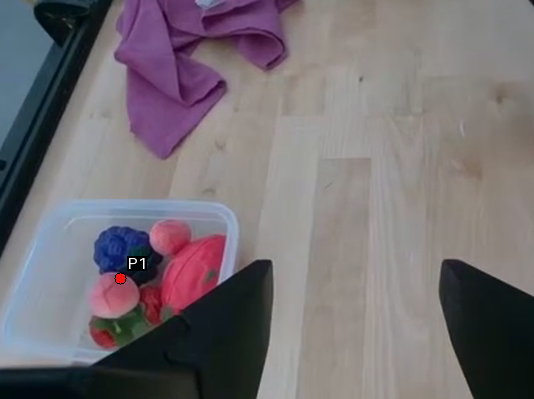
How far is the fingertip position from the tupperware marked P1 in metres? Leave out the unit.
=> 0.257
